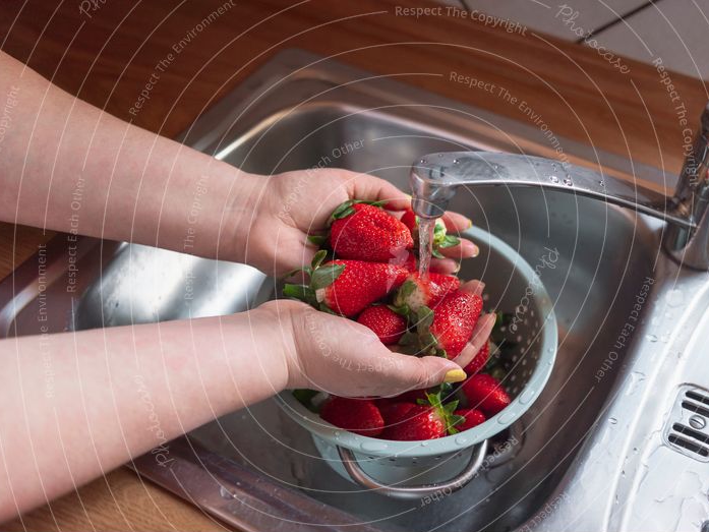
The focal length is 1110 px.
**Question:** Distance of the colander handle at <414, 489> relative to the chrome faucet at <692, 201>, in m? Reply in plain English.
**Answer:** Just about 0.290 metres.

**Question:** i need the depth for the strawberry at <346, 285>
(Unit: m) Reply in plain English.
**Answer:** 0.793 metres.

**Question:** Which is nearer to us in this shot, the chrome faucet or the point at <610, 118>? Reply in plain English.
**Answer:** The chrome faucet sits closer.

